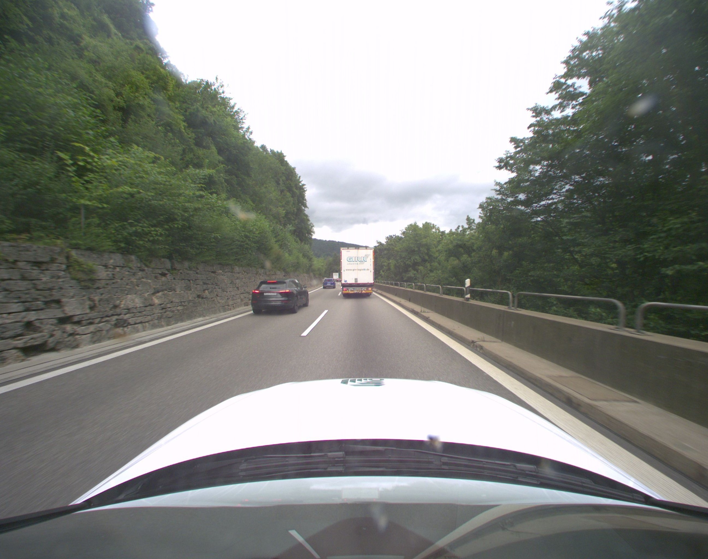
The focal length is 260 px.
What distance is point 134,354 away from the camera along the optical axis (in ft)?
19.5

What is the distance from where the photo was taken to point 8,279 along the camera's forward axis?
16.2 feet

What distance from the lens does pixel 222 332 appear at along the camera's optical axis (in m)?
8.10

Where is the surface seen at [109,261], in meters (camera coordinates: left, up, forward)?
(6.64, 0.42, 7.05)

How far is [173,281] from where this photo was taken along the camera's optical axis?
9.32m

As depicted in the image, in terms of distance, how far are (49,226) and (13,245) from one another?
1.27m

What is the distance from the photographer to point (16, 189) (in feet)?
18.2

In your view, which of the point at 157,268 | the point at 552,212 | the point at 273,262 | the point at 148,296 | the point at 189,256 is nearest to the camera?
the point at 148,296

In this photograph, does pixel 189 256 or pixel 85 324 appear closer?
pixel 85 324

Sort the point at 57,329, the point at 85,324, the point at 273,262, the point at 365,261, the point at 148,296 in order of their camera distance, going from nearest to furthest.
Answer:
the point at 57,329 < the point at 85,324 < the point at 148,296 < the point at 365,261 < the point at 273,262

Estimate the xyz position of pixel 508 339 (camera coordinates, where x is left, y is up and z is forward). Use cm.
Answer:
(-319, -129, 564)

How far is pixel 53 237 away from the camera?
6.15 m

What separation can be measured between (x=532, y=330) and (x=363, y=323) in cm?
519

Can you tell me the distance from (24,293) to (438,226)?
182ft

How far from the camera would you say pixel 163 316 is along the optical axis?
8.42 m

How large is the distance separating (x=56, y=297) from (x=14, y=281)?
699 mm

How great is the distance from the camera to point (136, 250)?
8.08m

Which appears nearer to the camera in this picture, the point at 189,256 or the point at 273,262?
the point at 189,256

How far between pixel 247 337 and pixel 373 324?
13.0 ft

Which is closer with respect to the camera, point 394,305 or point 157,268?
point 157,268

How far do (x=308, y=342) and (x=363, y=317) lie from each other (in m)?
4.25

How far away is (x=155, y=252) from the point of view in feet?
29.2

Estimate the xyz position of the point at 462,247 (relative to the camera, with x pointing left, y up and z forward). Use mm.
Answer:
(-8693, 2492, 22291)
